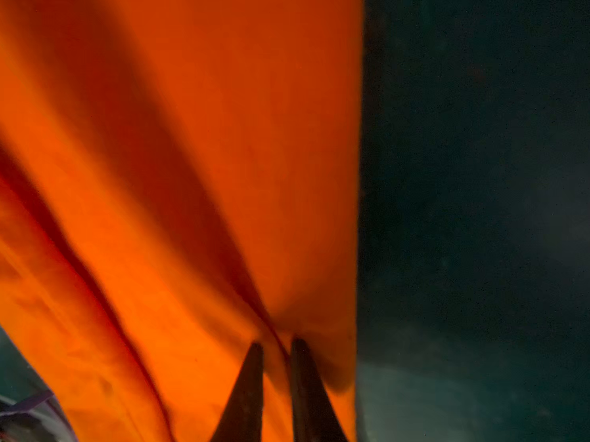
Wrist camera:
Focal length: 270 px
depth at pixel x=312, y=287 (mm): 80
depth to pixel x=81, y=144 (mm): 63
farther object (pixel x=405, y=354 | pixel x=135, y=320): pixel x=135, y=320
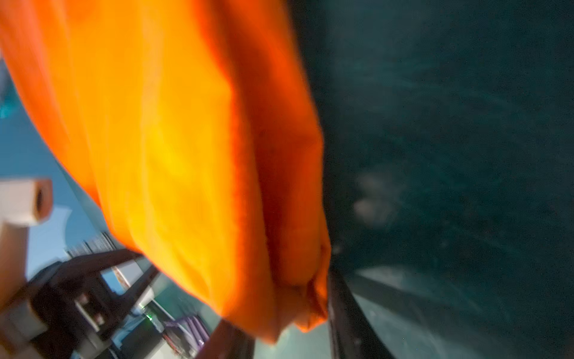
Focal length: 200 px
depth at pixel x=345, y=234 (mm): 81
depth to pixel x=421, y=194 (mm): 60
farther object (pixel x=507, y=102 | pixel x=53, y=305): pixel x=53, y=305
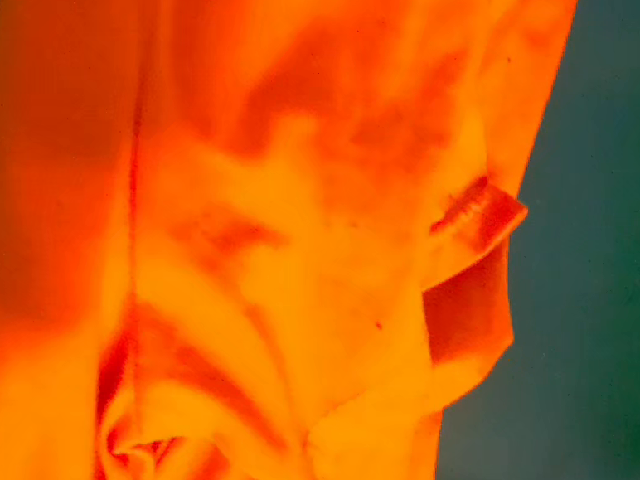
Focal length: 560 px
depth at pixel x=238, y=80 (mm): 137
depth to pixel x=293, y=255 (mm): 154
farther object (pixel x=225, y=67 | pixel x=550, y=132): pixel x=550, y=132
